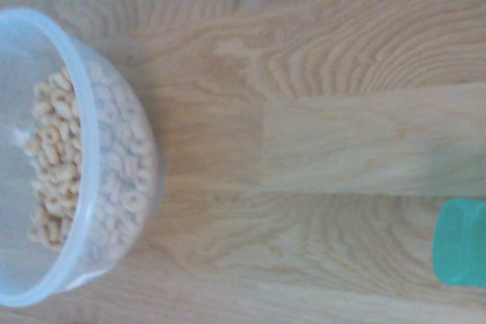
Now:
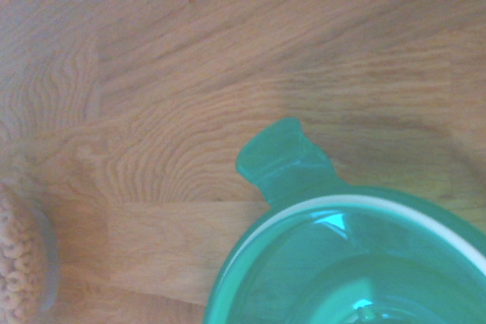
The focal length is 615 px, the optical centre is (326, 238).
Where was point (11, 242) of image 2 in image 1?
[144, 135]
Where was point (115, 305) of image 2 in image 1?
[265, 211]
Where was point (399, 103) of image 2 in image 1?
out of view
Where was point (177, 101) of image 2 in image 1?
out of view
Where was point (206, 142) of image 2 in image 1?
[450, 23]
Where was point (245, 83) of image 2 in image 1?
out of view
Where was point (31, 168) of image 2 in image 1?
[123, 72]
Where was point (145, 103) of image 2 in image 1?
out of view
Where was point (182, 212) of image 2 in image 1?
[398, 100]
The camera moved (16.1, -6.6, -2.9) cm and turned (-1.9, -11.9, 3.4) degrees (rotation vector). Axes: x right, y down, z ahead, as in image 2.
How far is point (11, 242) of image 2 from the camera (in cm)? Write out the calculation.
Same point in image 1: (144, 135)
Lens distortion: small
With the camera's turn undone = (144, 135) rotated by (1.9, 11.9, -3.4) degrees = (270, 125)
Shift in x = 270 − 11 = 259 px
Pixels from centre = 270 − 326 = -56 px
Depth = (focal length × move right − pixels from centre × move ahead) / shift = (615 × 16.1 − (-56) × (-2.9)) / 259 = (9901.5 − 162.4) / 259 = 9739.1 / 259 = 37.6 cm
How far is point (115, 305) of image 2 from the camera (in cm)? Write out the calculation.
Same point in image 1: (265, 211)
Lens distortion: small
With the camera's turn undone = (265, 211) rotated by (1.9, 11.9, -3.4) degrees = (391, 190)
Shift in x = 391 − 115 = 276 px
Pixels from centre = 391 − 326 = 65 px
Depth = (focal length × move right − pixels from centre × move ahead) / shift = (615 × 16.1 − 65 × (-2.9)) / 276 = (9901.5 − (-188.5)) / 276 = 10090 / 276 = 36.6 cm
